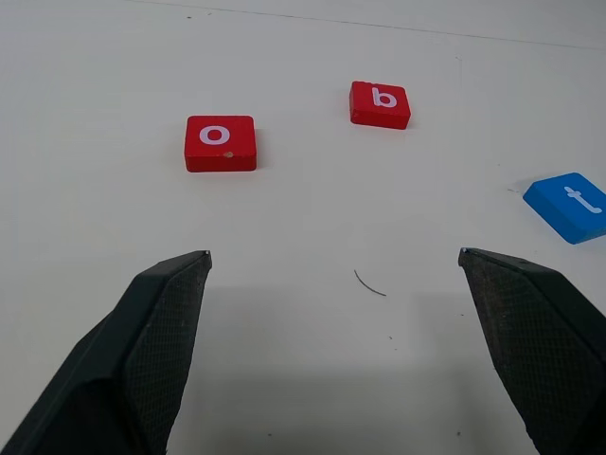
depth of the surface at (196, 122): 17.6 cm
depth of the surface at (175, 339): 7.6 cm
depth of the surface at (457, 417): 11.2 cm
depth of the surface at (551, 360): 6.8 cm
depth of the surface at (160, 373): 6.8 cm
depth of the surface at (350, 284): 14.6 cm
